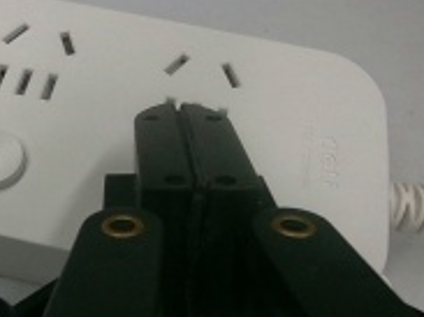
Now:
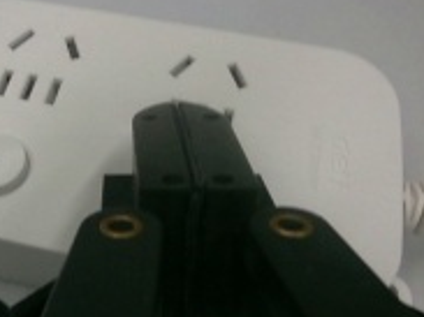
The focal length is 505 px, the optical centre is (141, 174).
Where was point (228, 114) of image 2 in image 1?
[223, 114]
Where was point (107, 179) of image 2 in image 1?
[109, 178]
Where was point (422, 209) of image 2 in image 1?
[405, 208]
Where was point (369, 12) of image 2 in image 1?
[354, 13]
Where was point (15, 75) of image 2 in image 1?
[9, 69]
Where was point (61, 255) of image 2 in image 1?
[61, 253]
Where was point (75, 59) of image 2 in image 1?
[70, 54]
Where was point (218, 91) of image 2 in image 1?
[213, 90]
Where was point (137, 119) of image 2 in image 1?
[139, 119]
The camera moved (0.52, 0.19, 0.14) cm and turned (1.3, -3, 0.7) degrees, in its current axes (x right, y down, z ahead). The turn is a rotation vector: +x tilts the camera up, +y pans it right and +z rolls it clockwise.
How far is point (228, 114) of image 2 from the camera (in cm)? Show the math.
Match in image 1: (223, 114)
Lens distortion: small
Corrected for the turn = (223, 114) rotated by (-1.3, 3, -0.7) degrees = (249, 124)
Parallax in x = 249 - 228 = 21 px
Pixels from centre = 249 - 141 = 108 px
Depth = (focal length × move right - pixels from centre × move ahead) / parallax = (505 × 0.52 - 108 × 0.14) / 21 = (262.6 - 15.12) / 21 = 247.48 / 21 = 11.8 cm
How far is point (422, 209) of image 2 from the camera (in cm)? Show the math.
Match in image 1: (405, 208)
Lens distortion: small
Corrected for the turn = (405, 208) rotated by (-1.3, 3, -0.7) degrees = (441, 217)
Parallax in x = 441 - 422 = 19 px
Pixels from centre = 441 - 141 = 300 px
Depth = (focal length × move right - pixels from centre × move ahead) / parallax = (505 × 0.52 - 300 × 0.14) / 19 = (262.6 - 42) / 19 = 220.6 / 19 = 11.6 cm
